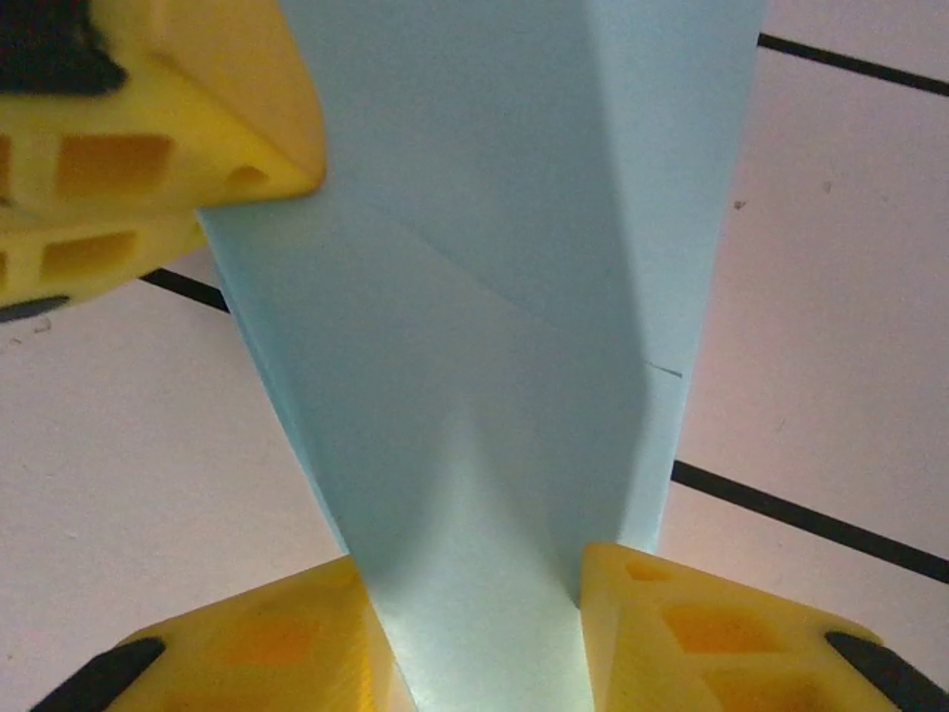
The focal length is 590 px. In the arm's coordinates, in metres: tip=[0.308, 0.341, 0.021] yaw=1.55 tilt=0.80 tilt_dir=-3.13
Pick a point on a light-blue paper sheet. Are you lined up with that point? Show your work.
Light-blue paper sheet: at (469, 319)
Where the gripper would land if lowered straight down: (487, 578)
Gap right in the image ≈ -0.003 m
Gap up in the image ≈ 0.044 m
Image right, in the arm's axes = (cos(yaw), sin(yaw)) = (cos(1.55), sin(1.55)) = (0.021, 1.000)
Image up, in the arm's axes = (-sin(yaw), cos(yaw)) = (-1.000, 0.021)
Move = gap right × image right + gap up × image up = -0.003 × (0.021, 1.000) + 0.044 × (-1.000, 0.021) = (-0.044, -0.002) m
Target = tip + move = (0.308, 0.341) + (-0.044, -0.002) = (0.264, 0.339) m
Length of the move = √((-0.044)² + (-0.002)²) = 0.044 m
Lined up (within 0.02 m)? 0.044 ≥ 0.02, so no
